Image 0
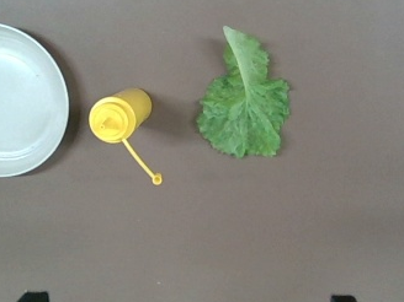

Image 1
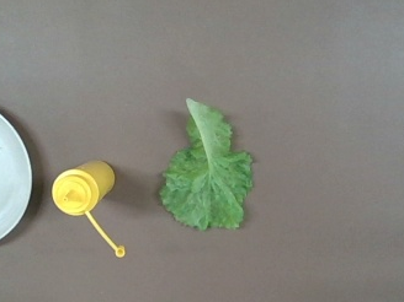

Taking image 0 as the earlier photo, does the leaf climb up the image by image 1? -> no
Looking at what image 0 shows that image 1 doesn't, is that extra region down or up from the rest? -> down
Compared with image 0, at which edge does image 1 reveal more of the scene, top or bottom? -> top
